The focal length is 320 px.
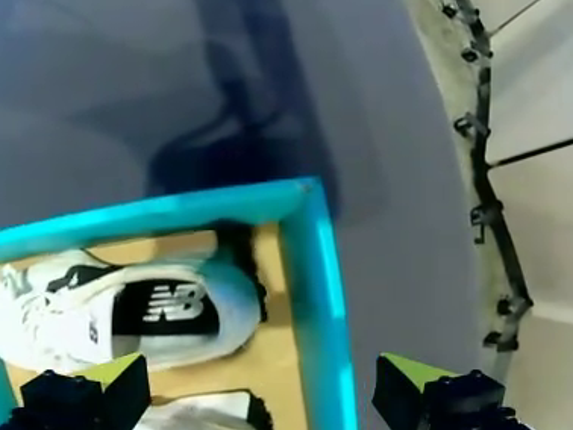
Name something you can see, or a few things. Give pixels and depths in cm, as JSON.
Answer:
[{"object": "shoebox", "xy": [329, 323], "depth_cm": 18.0}]

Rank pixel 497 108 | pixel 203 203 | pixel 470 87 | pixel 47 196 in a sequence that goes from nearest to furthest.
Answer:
1. pixel 203 203
2. pixel 47 196
3. pixel 497 108
4. pixel 470 87

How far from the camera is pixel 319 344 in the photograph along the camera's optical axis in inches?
8.39

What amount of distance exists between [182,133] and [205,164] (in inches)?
1.62

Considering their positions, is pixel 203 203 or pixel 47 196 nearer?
pixel 203 203

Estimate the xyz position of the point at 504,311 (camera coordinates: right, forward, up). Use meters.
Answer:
(1.018, 1.188, -0.420)

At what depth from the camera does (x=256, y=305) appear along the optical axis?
0.692 ft

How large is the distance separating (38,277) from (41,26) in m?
0.354

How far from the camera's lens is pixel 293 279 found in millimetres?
273

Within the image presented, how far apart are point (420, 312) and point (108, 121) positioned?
0.406 meters

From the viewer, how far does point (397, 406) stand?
8.3 cm

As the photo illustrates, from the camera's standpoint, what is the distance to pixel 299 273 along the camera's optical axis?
9.72 inches

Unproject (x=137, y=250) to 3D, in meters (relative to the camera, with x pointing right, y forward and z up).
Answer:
(-0.144, 0.286, -0.033)

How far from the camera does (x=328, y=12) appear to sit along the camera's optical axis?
355 millimetres

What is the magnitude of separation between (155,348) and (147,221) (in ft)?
0.368

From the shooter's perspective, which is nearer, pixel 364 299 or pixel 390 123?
pixel 364 299

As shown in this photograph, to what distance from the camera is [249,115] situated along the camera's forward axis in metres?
0.322

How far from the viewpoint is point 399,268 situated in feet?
1.092
